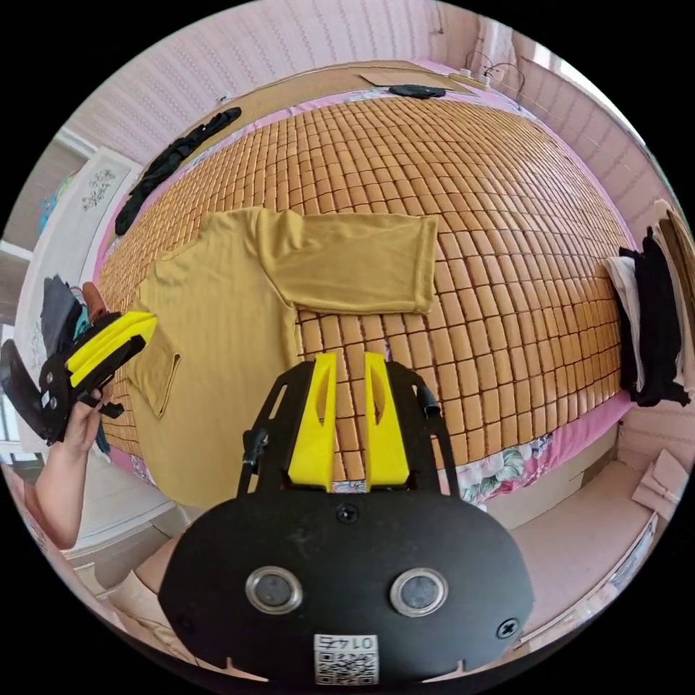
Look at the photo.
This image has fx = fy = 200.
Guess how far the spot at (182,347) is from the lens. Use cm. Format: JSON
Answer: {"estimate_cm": 28.1}
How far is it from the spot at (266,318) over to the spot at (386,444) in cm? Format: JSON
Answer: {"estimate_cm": 23.8}
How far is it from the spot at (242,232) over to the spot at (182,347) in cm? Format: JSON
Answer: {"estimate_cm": 22.2}
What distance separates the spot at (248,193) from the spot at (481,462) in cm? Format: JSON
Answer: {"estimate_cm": 57.8}
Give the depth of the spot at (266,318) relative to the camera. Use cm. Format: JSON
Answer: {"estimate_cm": 25.4}
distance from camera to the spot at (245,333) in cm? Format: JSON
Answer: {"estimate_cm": 25.8}
